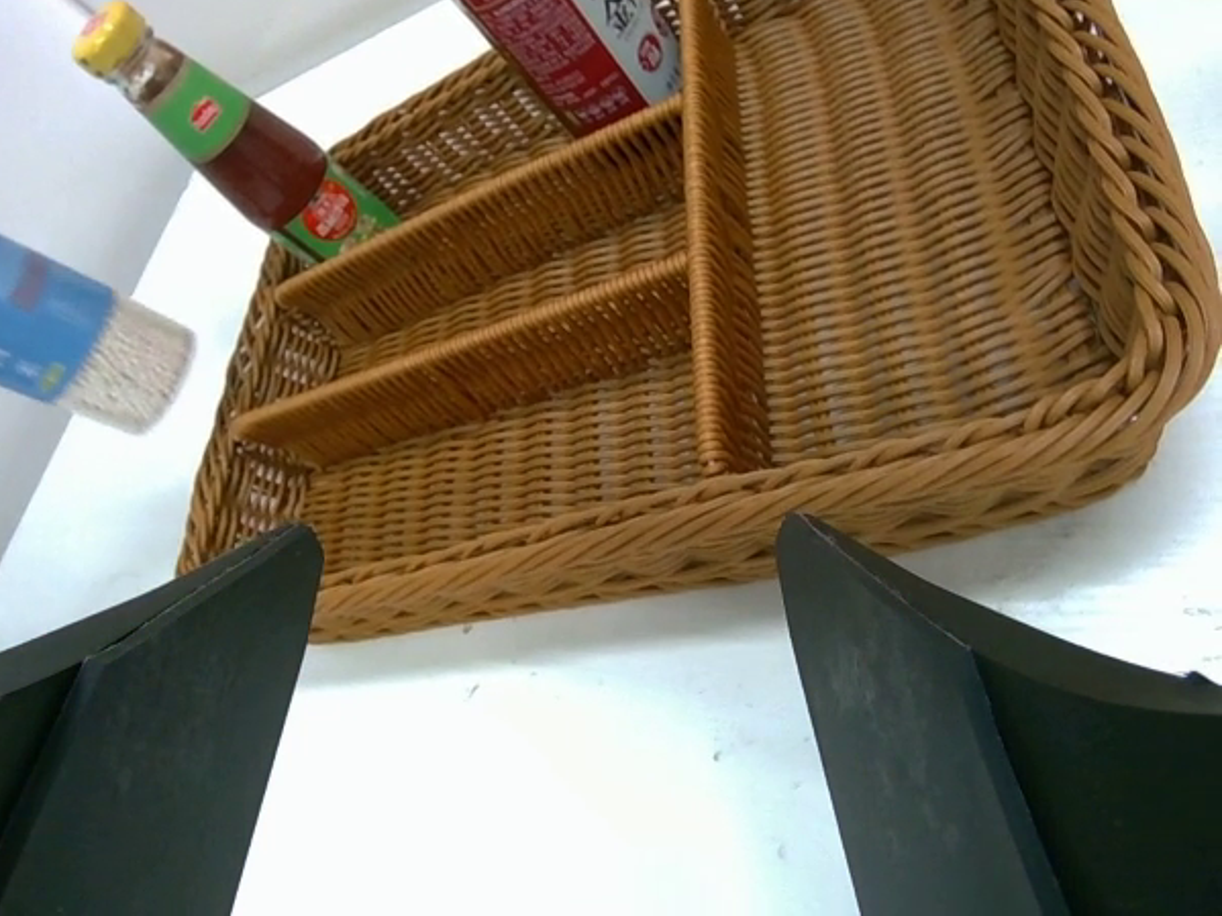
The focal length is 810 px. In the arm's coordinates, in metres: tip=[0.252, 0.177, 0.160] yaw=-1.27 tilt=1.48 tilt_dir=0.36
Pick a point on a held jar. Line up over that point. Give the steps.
Held jar: pixel (39, 335)
Where the gripper would land: (811, 703)
Gap right in the picture ≈ -0.240 m
Gap up in the picture ≈ 0.152 m
Picture right, in the arm's axes = (cos(yaw), sin(yaw)) = (cos(-1.27), sin(-1.27)) = (0.296, -0.955)
Picture up, in the arm's axes = (-sin(yaw), cos(yaw)) = (0.955, 0.296)
Move = gap right · picture right + gap up · picture up = -0.240 · (0.296, -0.955) + 0.152 · (0.955, 0.296) = (0.074, 0.274) m
New position = tip + move = (0.252, 0.177) + (0.074, 0.274) = (0.326, 0.451) m
Length of the move = √(0.074² + 0.274²) = 0.284 m
Lined up already (within 0.02 m)? 0.284 ≥ 0.02, so no
